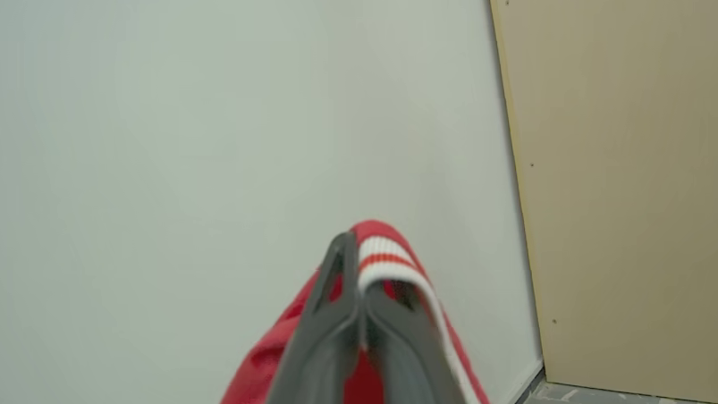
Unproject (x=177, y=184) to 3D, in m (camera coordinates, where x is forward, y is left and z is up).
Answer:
(0.602, 0.254, 0.024)

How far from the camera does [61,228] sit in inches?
19.37

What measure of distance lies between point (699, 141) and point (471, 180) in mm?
560

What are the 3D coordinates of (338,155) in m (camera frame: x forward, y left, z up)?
(0.832, 0.040, 0.087)

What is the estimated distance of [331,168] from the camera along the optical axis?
2.670 ft

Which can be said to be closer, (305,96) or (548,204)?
(305,96)

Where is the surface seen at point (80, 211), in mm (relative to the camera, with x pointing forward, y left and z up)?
(509, 333, -11)

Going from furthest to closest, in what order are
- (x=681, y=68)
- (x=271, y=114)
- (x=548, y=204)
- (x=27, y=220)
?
(x=548, y=204) > (x=681, y=68) > (x=271, y=114) > (x=27, y=220)

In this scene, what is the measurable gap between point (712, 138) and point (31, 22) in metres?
1.37

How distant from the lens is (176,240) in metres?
0.59

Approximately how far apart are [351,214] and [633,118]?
83.5 cm

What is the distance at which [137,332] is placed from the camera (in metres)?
0.54

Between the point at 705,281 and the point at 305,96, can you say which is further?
the point at 705,281

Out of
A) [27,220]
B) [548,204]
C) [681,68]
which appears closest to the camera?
[27,220]

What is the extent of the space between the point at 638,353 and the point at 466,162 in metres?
0.72

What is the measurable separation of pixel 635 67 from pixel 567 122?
0.21 m

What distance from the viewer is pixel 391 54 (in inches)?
38.97

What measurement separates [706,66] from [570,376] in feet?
3.02

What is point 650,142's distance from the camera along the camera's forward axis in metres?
1.13

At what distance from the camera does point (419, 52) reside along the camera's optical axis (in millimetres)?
1074

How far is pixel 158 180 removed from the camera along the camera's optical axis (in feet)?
1.92

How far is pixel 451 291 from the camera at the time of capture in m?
1.04

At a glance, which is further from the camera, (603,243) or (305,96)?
(603,243)
